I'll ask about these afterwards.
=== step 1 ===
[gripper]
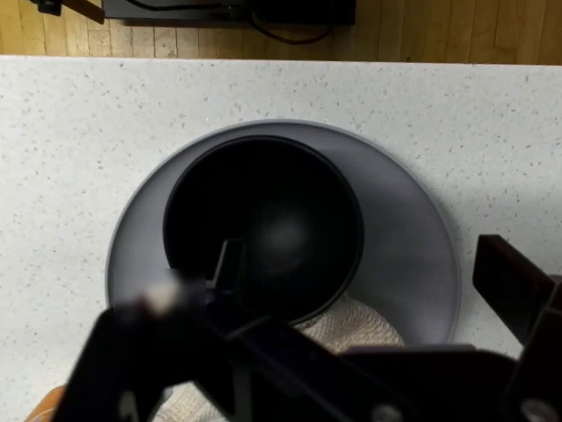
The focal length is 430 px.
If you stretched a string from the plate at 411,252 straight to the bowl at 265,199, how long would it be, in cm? Approximately 11.6 centimetres.
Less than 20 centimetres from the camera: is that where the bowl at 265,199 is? No.
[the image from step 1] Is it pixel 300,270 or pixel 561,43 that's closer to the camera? Pretty sure it's pixel 300,270.
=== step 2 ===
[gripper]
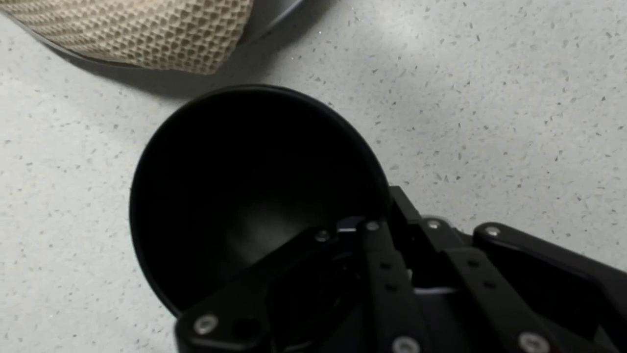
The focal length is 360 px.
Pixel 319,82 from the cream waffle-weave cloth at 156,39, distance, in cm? About 9.1 centimetres.
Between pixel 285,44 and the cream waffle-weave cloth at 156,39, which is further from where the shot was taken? Looks like pixel 285,44.
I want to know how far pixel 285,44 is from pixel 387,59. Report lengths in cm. Estimated: 6.2 centimetres.
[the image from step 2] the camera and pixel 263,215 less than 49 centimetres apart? Yes.
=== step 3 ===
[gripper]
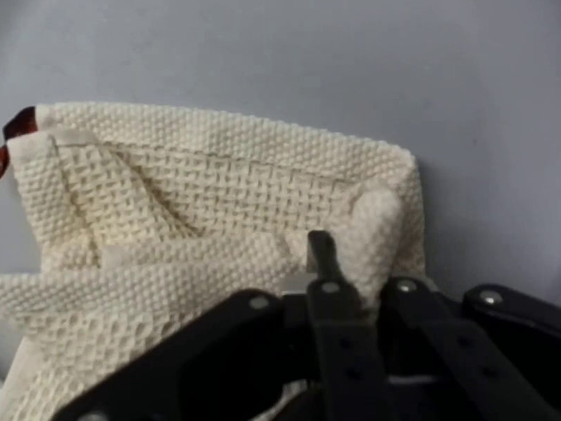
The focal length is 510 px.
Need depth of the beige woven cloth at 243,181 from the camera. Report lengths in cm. 17.9 centimetres.
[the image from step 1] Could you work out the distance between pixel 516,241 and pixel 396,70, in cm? Roughly 15.7 centimetres in a straight line.
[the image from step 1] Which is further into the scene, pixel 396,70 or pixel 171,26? Pixel 171,26 is the more distant one.
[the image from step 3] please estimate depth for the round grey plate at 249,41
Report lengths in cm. Looks like 19.5 centimetres.
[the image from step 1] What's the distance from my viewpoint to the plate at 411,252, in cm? It's roughly 32.0 centimetres from the lens.
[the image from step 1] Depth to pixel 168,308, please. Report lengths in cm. I'd estimate 12.0 centimetres.
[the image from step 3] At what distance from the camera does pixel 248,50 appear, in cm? Looks like 19.5 centimetres.
